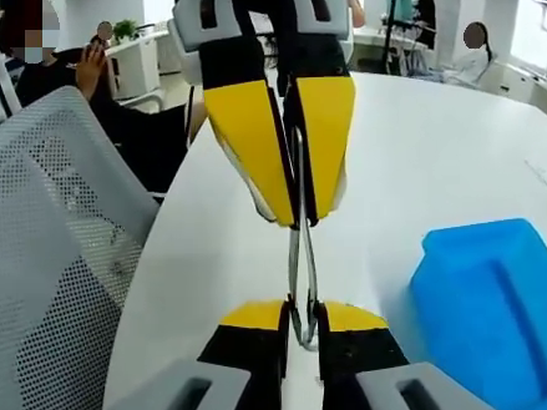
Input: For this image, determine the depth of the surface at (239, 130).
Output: ~3.0 in
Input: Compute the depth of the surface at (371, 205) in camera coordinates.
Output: ~10.0 in
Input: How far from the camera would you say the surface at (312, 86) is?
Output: ~3.1 in
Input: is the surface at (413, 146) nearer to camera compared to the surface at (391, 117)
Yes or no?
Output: yes
